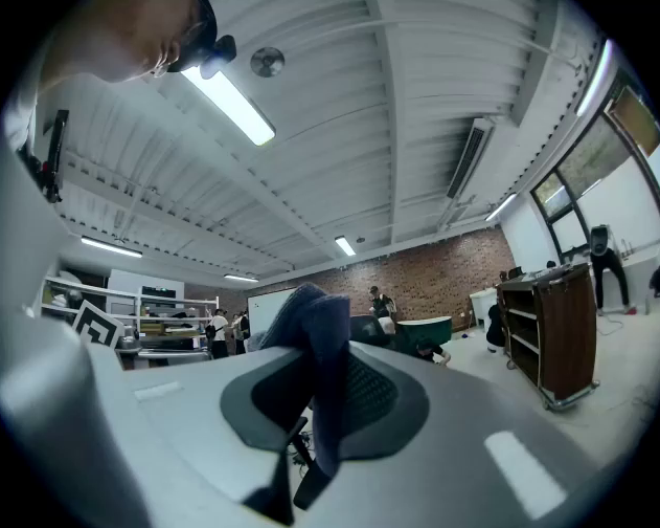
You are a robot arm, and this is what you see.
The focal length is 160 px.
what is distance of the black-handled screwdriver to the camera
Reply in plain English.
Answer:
I can't see the black-handled screwdriver here.
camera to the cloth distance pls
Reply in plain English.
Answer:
3 inches or so.
